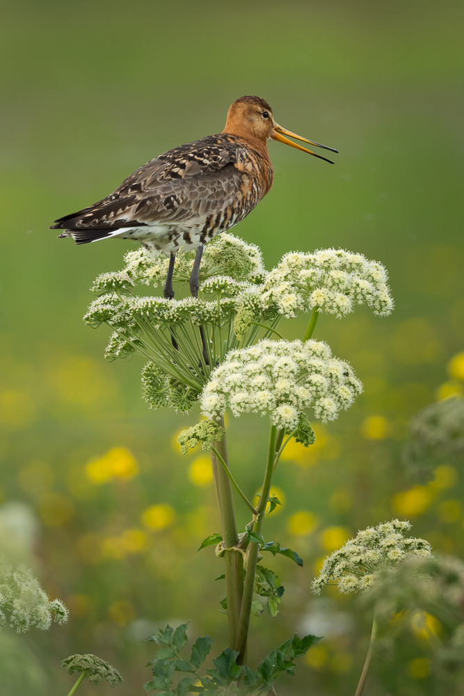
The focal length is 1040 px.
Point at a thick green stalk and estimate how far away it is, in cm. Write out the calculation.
Position in the image: (255, 550)
Edges: (238, 663), (274, 425)
Apparent span = sqrt((274 - 238)^2 + (663 - 425)^2) = 241 px
Real span: about 26.1 cm
Distance from the camera = focal length * real span / apparent span = 1040 * 26.1 / 241 = 112.6 cm
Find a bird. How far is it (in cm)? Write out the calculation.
Position in the image: (190, 189)
Edges: (77, 243), (290, 131)
Apparent span = sqrt((290 - 77)^2 + (243 - 131)^2) = 241 px
Real span: about 30.7 cm
Distance from the camera = focal length * real span / apparent span = 1040 * 30.7 / 241 = 132.5 cm
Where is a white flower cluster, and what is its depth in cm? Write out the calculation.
Position in the image: (282, 382)
Edges: (205, 386), (357, 379)
Apparent span = sqrt((357 - 205)^2 + (386 - 379)^2) = 152 px
Real span: about 15.6 cm
Distance from the camera = focal length * real span / apparent span = 1040 * 15.6 / 152 = 106.7 cm
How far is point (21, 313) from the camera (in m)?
1.93
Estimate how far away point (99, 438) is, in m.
1.88
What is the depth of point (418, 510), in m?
1.64
